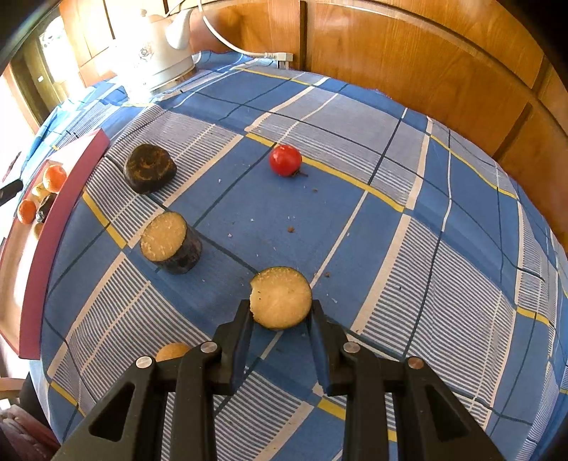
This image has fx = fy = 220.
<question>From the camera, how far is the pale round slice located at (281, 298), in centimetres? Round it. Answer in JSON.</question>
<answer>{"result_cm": 11}</answer>
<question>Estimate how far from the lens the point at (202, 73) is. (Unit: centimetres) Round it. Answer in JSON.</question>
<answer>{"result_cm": 30}</answer>
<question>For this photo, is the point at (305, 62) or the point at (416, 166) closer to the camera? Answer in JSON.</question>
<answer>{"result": "point at (416, 166)"}</answer>
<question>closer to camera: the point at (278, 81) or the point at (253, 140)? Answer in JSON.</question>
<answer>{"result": "point at (253, 140)"}</answer>
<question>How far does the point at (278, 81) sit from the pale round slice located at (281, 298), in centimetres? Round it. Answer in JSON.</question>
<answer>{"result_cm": 31}</answer>
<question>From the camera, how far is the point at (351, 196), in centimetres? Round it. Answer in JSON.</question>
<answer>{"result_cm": 16}</answer>
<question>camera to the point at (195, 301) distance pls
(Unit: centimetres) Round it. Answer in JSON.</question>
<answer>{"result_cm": 13}</answer>
